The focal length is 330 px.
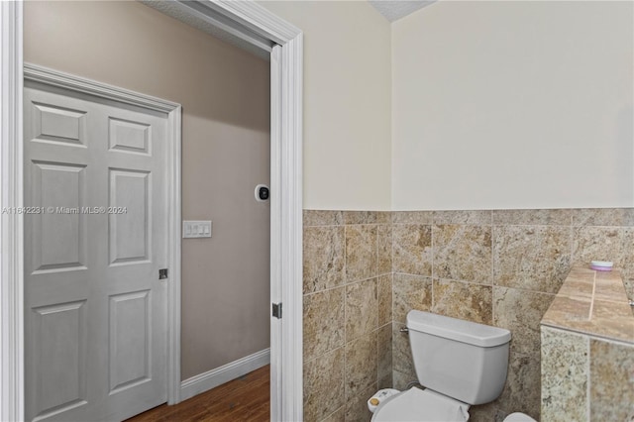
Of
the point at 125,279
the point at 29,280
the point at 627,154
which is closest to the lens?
the point at 627,154

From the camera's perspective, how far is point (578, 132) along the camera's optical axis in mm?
1396

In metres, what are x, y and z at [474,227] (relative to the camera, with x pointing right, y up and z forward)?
(0.78, -0.08, 1.65)

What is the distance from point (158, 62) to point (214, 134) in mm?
554

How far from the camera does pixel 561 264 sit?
1.41 m

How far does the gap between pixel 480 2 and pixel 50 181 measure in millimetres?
2333

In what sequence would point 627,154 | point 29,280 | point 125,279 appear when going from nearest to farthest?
point 627,154 < point 29,280 < point 125,279

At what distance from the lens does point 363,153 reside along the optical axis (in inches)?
68.7

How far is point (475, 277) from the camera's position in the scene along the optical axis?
1645 millimetres

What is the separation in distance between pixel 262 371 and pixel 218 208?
134cm

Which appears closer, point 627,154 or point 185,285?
point 627,154

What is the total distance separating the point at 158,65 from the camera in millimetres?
2113

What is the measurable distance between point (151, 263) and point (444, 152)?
6.21ft

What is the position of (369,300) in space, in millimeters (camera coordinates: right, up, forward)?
(275, -475, 1766)

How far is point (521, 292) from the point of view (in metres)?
1.51

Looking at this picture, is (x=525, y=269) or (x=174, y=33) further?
(x=174, y=33)

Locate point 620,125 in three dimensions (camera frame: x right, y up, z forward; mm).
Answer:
(1191, 336, 1308)

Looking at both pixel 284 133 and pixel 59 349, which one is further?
pixel 59 349

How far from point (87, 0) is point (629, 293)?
9.43ft

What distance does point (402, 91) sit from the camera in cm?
192

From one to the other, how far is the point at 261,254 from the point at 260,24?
1826 mm

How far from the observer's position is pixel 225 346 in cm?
247

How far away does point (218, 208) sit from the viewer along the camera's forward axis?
242 centimetres
